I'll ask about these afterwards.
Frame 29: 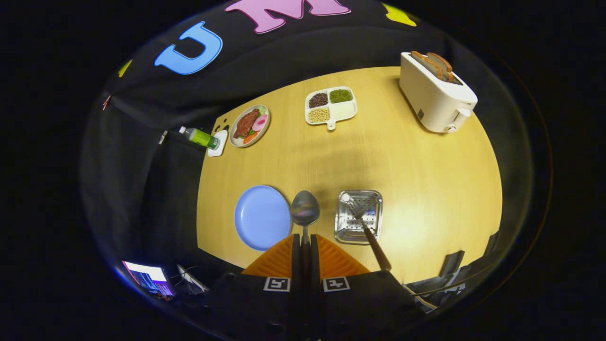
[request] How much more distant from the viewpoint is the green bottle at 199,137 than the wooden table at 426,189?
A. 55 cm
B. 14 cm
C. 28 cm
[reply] C. 28 cm
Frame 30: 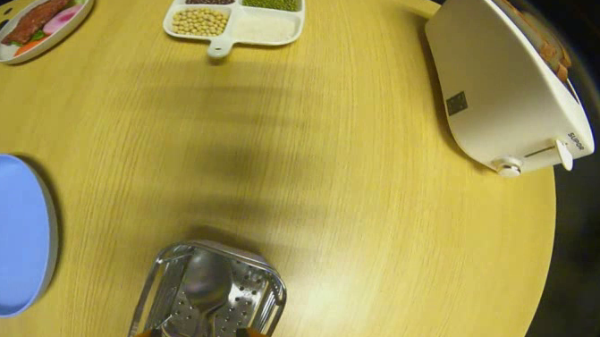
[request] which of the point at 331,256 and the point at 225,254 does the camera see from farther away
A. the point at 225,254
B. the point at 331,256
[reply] B. the point at 331,256
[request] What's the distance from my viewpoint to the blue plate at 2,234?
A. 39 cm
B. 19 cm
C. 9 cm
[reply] B. 19 cm
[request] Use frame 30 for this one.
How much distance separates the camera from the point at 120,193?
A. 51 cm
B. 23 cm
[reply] B. 23 cm
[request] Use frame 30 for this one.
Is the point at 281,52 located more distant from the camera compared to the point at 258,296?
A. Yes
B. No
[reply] A. Yes
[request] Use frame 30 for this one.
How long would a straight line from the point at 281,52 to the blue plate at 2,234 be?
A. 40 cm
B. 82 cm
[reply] A. 40 cm
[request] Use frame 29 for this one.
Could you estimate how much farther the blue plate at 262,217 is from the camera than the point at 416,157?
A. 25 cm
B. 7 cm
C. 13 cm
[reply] C. 13 cm
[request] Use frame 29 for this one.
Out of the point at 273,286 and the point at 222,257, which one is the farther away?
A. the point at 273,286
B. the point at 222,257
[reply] B. the point at 222,257
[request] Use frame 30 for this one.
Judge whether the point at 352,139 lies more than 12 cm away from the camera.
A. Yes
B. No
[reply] A. Yes
